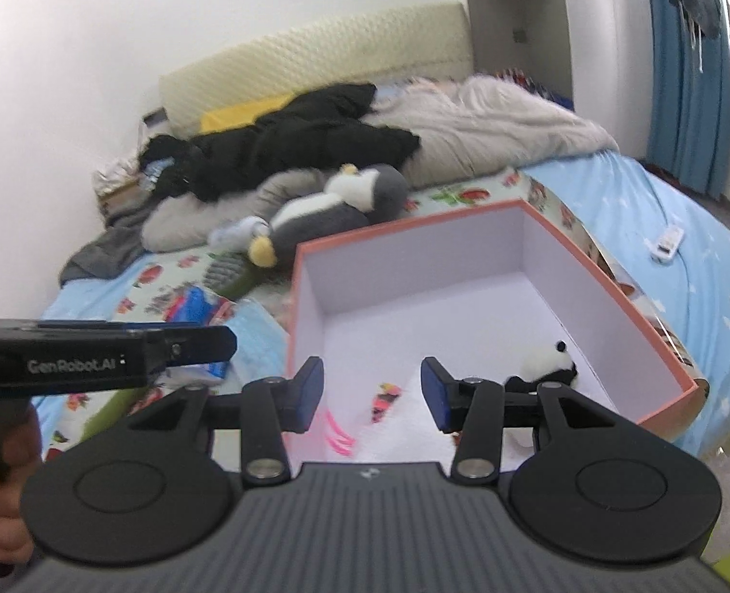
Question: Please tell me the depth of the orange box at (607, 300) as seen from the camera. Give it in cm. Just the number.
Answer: 28.4

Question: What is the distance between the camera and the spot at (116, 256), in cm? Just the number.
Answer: 81.6

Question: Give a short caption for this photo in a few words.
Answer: Gripper facing an open box by a bed

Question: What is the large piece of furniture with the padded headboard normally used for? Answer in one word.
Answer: Sleeping

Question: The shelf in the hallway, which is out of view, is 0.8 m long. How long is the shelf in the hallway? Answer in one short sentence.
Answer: The hallway shelf is 0.8 m long.

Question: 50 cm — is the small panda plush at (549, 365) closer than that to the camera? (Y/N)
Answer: Y

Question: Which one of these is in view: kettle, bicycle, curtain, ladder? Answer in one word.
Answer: Curtain

